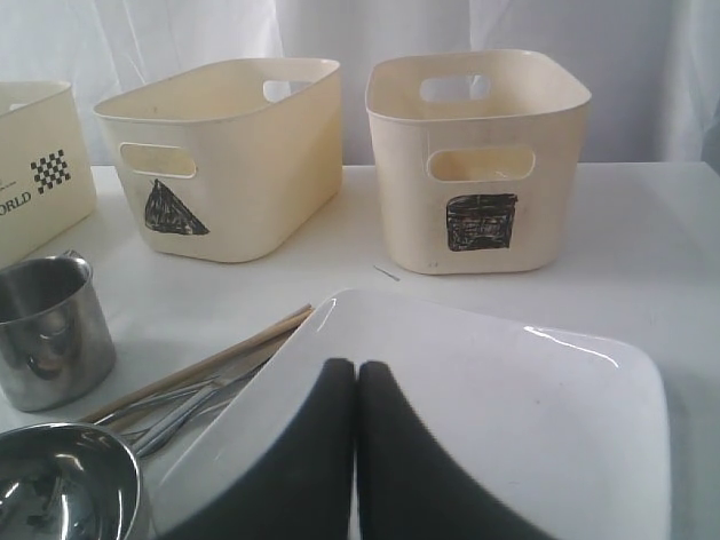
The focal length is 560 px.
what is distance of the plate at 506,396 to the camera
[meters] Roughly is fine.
approximately 0.35 m
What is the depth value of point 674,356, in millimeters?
approximately 368 mm
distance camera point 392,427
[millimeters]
approximately 89 mm
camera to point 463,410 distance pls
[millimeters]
approximately 340 mm
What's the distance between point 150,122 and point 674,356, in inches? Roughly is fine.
approximately 16 in
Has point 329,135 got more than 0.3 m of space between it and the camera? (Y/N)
Y
